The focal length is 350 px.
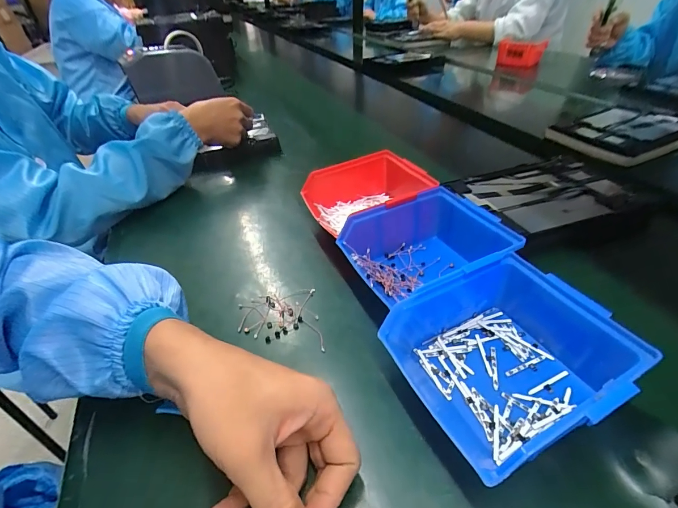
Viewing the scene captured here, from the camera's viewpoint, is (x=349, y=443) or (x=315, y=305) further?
(x=315, y=305)

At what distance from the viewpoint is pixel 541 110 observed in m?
1.184

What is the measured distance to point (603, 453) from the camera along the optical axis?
8.99 inches

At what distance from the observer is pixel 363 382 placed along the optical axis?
284mm

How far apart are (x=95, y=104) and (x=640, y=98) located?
1146 mm

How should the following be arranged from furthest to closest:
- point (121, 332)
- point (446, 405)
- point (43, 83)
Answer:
point (43, 83) → point (446, 405) → point (121, 332)

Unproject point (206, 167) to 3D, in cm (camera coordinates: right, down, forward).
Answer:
(-23.3, -15.2, 61.2)

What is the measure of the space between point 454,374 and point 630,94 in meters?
0.877

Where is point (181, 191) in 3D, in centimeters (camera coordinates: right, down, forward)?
(-26.6, -10.5, 58.6)

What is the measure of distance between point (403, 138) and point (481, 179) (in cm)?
42.1

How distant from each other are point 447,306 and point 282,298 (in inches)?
6.45

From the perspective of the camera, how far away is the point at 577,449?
23.3cm

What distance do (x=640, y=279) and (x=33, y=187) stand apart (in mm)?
714

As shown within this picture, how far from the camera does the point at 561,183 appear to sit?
0.468m

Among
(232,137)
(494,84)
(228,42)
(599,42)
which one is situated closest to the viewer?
(232,137)

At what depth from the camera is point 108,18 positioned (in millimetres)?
1442

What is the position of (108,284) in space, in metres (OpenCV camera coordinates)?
(-0.163, 0.021, 0.245)

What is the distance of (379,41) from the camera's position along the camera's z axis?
1621mm

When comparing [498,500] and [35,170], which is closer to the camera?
[498,500]

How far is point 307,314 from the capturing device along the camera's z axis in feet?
1.115

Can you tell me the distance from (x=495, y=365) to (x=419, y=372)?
0.202 feet

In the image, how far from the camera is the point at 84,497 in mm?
232

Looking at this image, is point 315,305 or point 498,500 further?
point 315,305
